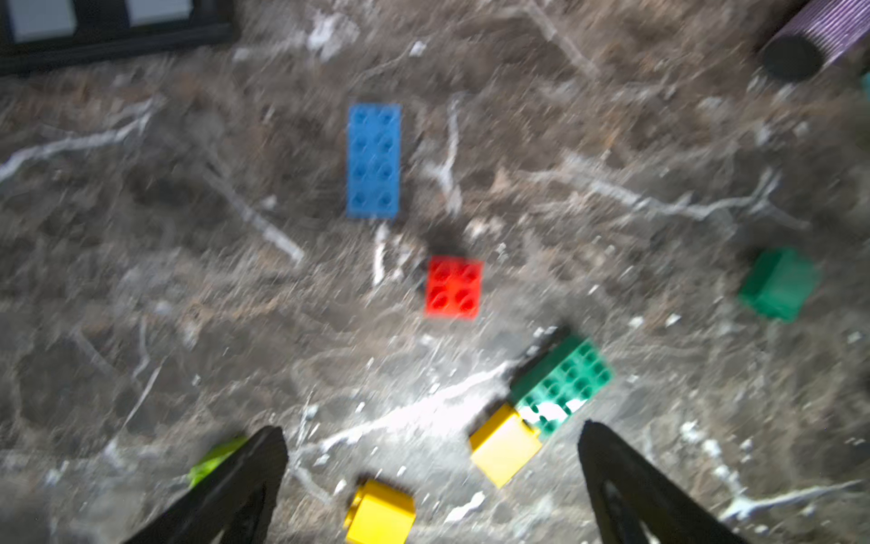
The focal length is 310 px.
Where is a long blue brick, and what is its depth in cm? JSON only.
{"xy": [374, 160], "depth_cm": 19.4}
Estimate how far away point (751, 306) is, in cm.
23.3
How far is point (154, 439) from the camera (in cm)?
21.3
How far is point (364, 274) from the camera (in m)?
0.216
